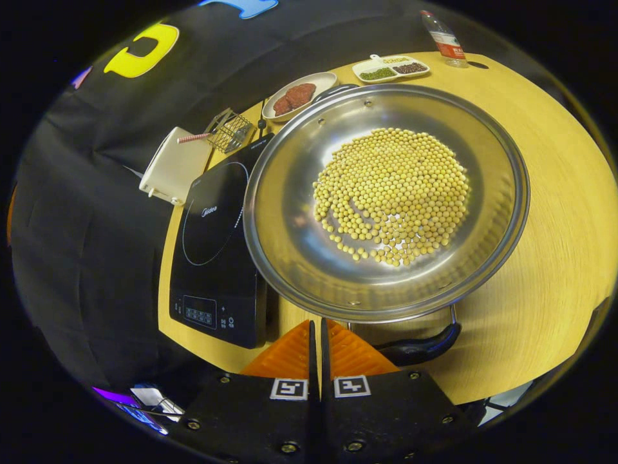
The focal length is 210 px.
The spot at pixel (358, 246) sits 19.6 cm from the camera.
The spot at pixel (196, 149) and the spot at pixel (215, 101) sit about 26.1 cm from each other.
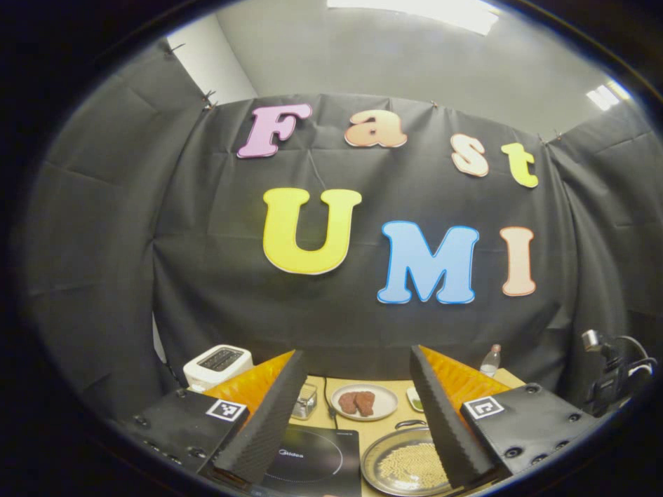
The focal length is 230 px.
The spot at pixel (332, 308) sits 75.6 cm from the camera.
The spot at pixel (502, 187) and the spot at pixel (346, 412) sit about 119.3 cm from each other.
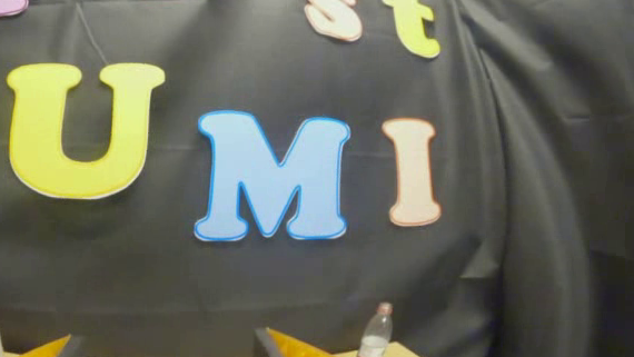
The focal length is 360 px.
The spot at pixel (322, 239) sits 86.8 cm from the camera.
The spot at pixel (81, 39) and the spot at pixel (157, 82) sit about 23.6 cm from each other.
